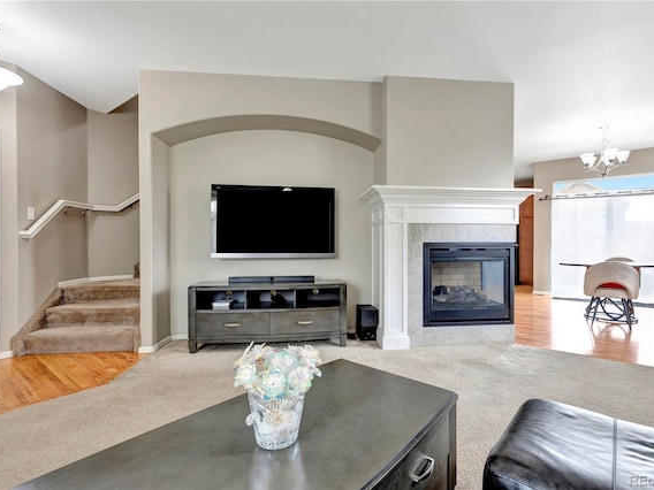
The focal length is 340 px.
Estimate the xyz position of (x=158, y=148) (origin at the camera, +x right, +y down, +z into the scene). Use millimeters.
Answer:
(-1703, -972, 3493)

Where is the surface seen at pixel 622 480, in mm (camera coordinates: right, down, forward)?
(806, 642, 909)

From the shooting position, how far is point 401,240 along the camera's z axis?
11.2ft

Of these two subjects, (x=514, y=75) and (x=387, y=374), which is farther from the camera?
(x=514, y=75)

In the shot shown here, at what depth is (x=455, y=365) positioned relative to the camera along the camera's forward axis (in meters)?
2.89

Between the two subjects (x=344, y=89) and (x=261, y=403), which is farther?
(x=344, y=89)

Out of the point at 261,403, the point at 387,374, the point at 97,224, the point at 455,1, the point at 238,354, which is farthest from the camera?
the point at 97,224

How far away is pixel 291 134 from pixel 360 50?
4.02 ft

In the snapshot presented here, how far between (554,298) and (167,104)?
7031 millimetres

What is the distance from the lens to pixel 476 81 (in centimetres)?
354

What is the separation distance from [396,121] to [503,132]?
117cm

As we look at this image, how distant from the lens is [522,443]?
1.08m

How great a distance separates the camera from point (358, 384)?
1480mm

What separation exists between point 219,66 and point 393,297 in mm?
2825

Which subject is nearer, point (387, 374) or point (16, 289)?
point (387, 374)

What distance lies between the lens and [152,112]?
3.37 metres

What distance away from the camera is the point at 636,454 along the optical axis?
3.39 ft

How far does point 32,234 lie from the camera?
10.9 feet

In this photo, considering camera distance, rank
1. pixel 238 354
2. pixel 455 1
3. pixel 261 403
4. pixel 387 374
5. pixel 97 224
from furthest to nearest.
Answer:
pixel 97 224 → pixel 238 354 → pixel 455 1 → pixel 387 374 → pixel 261 403

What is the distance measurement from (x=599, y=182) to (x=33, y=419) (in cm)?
830

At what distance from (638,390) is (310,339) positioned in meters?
2.62

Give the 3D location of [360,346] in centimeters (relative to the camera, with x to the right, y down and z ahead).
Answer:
(35, 103, 343)

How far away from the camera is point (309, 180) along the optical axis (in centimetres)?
389
